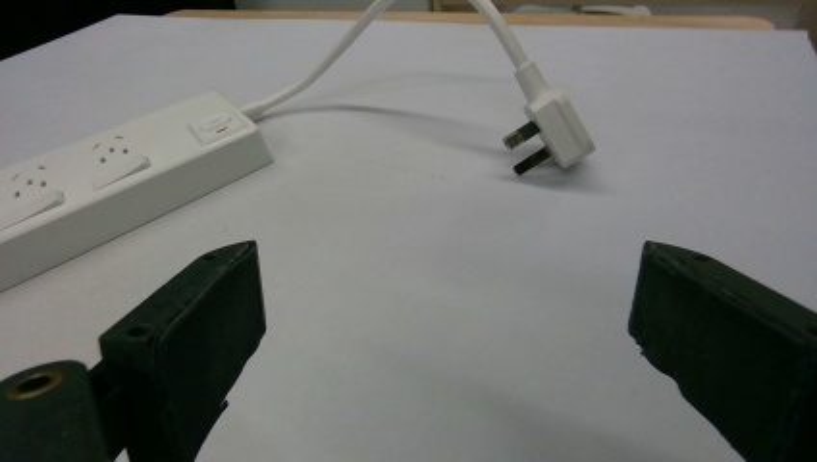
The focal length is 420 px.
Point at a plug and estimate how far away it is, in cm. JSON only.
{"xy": [553, 124], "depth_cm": 19.7}
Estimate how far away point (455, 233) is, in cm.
19.6
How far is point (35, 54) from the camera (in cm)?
51.4
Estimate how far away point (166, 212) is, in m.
0.235
